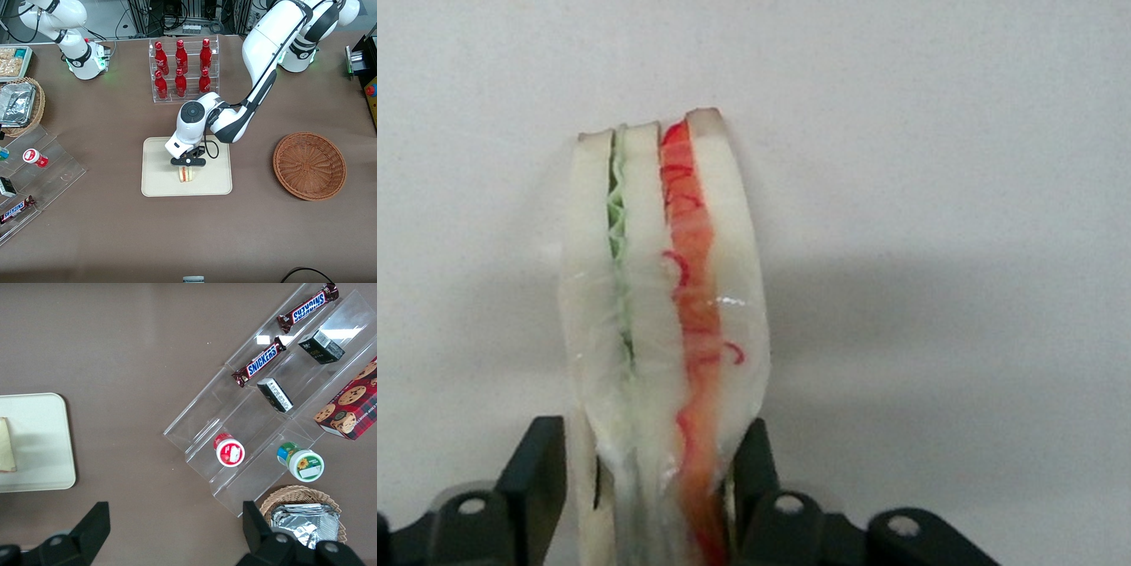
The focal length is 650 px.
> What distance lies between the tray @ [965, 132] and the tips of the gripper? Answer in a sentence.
The Euclidean distance from the gripper fingertips to the tray @ [965, 132] is 144 mm.
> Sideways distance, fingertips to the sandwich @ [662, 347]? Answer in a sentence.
Taken left-right from the claw, the sandwich @ [662, 347] is located 3 mm to the right.
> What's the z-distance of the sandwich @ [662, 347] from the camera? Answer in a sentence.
From the lens, the sandwich @ [662, 347] is about 150 mm away.
